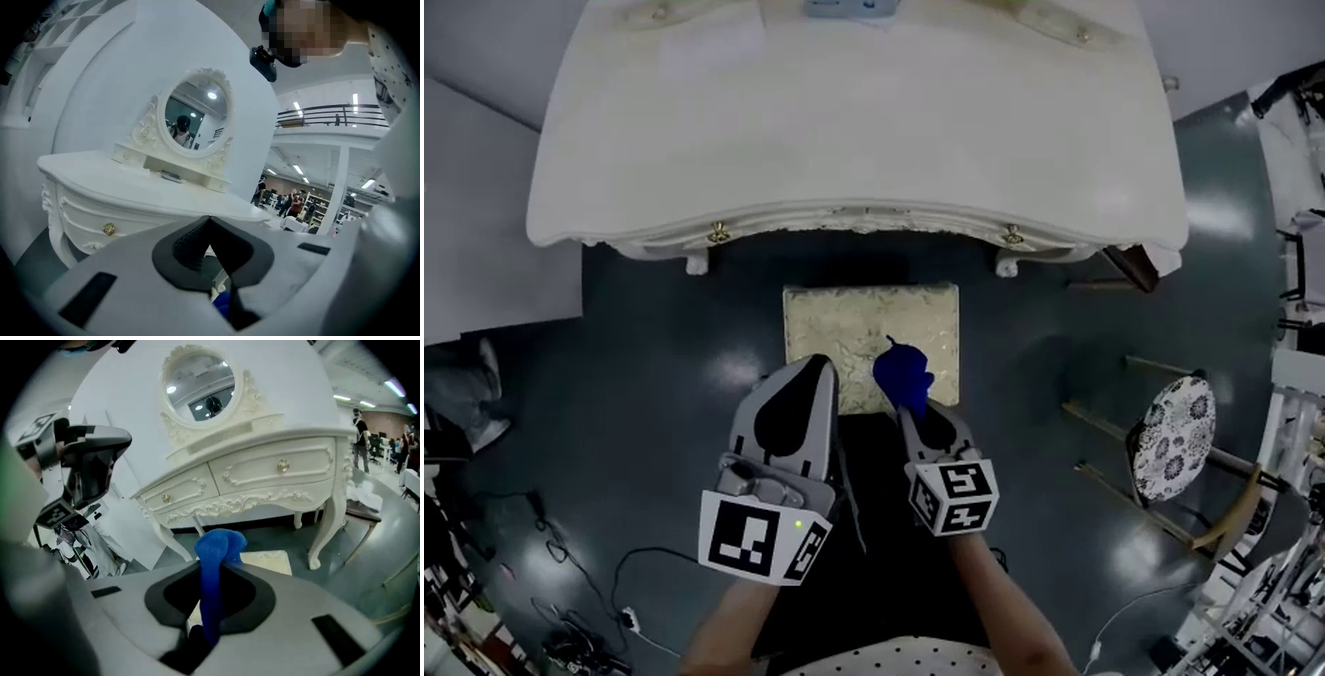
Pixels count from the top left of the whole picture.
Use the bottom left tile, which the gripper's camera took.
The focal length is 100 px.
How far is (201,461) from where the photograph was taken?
27.4 centimetres

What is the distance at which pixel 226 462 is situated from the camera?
265mm

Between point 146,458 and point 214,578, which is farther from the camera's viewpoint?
point 146,458

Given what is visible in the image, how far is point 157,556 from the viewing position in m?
1.061

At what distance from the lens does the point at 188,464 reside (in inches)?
11.05

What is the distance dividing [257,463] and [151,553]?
127.6 centimetres

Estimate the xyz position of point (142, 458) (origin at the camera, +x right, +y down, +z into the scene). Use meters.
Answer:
(-0.647, -0.489, 0.752)

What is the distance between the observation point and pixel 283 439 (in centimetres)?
17.5

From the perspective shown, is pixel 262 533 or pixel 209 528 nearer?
pixel 262 533

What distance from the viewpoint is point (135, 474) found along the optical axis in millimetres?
883

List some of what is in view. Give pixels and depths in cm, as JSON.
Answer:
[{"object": "seat", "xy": [269, 562], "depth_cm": 26.0}, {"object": "dressing table", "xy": [262, 472], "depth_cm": 24.8}, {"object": "blue cloth", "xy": [218, 545], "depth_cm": 9.6}]

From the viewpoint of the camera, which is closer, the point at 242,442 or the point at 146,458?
the point at 242,442

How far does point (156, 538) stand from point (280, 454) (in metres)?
1.316

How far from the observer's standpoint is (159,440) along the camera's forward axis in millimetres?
623

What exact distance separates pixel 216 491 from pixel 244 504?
0.105 m

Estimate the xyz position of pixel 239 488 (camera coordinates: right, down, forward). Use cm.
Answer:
(8.8, -7.0, 30.4)

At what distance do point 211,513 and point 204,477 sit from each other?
14.1 cm

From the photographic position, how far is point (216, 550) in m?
0.094
